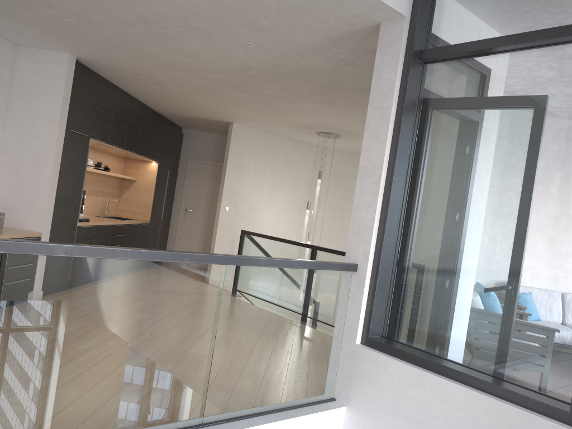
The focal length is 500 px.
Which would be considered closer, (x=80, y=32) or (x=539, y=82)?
(x=539, y=82)

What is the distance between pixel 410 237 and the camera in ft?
10.3

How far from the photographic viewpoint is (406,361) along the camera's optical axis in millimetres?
2905

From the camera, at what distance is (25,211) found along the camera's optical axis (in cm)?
533

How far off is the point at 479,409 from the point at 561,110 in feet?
5.17

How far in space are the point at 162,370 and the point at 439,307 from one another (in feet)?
5.27

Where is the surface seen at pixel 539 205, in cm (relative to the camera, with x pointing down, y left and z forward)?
(-4, -131, 256)

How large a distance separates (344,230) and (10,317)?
805 cm

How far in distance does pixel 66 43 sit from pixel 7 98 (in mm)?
990

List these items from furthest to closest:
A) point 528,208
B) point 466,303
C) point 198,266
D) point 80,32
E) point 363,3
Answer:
1. point 80,32
2. point 363,3
3. point 466,303
4. point 528,208
5. point 198,266

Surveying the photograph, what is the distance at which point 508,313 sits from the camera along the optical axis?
2625mm

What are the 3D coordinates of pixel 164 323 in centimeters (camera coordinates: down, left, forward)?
(52, 58, 235)

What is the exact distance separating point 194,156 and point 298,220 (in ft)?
8.12

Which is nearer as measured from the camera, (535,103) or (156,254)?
(156,254)

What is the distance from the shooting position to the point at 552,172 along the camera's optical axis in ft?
8.33

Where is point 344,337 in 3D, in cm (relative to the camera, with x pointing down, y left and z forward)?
(80, -38, 322)

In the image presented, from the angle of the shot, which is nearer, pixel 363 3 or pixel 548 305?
pixel 548 305

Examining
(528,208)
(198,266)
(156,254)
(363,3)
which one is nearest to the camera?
(156,254)

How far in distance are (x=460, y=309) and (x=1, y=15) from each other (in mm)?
4482

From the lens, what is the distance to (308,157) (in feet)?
30.8

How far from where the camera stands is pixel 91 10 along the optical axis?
3906mm

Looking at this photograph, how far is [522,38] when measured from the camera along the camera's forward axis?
8.74ft

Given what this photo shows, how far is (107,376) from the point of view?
2195mm
